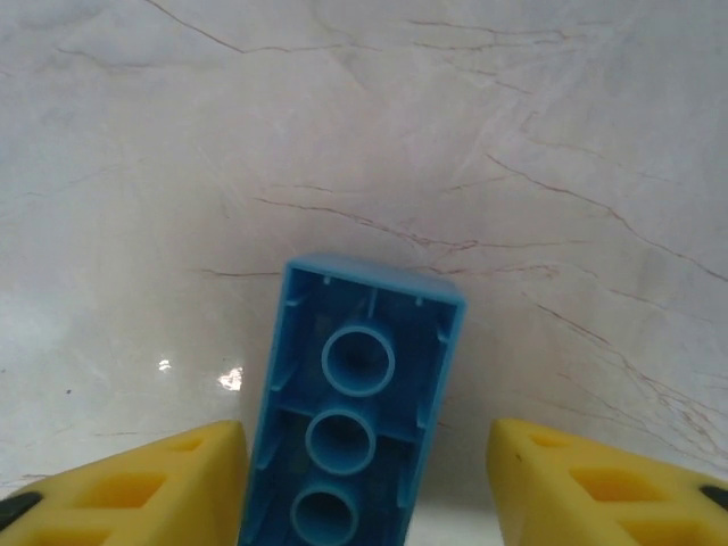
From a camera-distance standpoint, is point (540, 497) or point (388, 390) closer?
point (540, 497)

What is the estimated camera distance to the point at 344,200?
0.321 ft

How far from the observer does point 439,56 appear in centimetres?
9.1

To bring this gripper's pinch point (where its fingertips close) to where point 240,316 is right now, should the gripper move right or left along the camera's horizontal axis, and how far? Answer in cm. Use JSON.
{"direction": "left", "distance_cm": 2.9}

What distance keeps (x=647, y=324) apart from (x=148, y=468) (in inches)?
3.91

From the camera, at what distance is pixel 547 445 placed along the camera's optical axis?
3.02 inches

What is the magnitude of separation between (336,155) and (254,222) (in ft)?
0.078

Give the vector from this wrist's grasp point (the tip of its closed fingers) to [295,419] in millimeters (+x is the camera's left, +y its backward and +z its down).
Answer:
(15, -2, -4)

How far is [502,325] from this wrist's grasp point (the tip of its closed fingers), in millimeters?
38

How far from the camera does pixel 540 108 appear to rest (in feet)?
0.297

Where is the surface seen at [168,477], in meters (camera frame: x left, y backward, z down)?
(0.029, -0.068, 0.031)

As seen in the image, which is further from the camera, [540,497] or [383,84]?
[383,84]

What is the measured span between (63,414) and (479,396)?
0.105m

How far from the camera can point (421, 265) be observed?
9.8 centimetres

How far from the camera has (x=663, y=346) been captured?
9.4cm

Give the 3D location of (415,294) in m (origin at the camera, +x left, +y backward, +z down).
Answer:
(-0.010, -0.078, 0.003)

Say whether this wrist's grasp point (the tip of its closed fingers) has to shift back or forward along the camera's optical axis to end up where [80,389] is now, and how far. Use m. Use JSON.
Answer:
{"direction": "forward", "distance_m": 0.020}

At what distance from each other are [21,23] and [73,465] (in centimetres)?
10.9

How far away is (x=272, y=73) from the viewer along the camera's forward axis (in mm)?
96

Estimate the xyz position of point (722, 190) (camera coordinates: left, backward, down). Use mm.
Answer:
(-73, -88, -17)

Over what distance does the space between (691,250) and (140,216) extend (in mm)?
120

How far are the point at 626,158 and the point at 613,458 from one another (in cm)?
5.8

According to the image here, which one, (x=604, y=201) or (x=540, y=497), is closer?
(x=540, y=497)

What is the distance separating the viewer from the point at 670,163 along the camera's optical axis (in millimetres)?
89

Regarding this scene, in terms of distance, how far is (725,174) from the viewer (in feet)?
0.288
